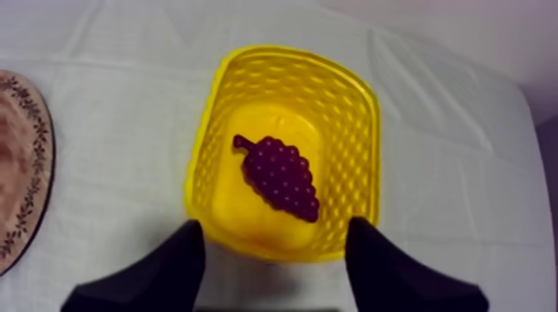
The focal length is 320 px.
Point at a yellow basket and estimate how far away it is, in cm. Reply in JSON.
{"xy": [287, 95], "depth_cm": 37.7}
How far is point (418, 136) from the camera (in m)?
0.47
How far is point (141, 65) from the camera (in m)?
0.40
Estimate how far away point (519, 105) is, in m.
0.58
